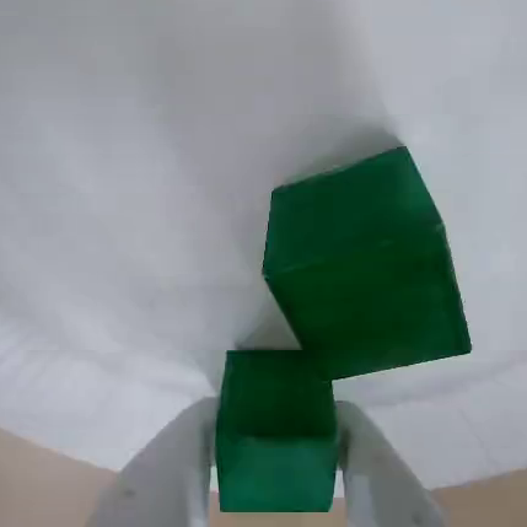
At what distance from the camera does the green block at (359, 268) appear?
Answer: 2.5in
the green block at (359, 268), width
Answer: 1.0in
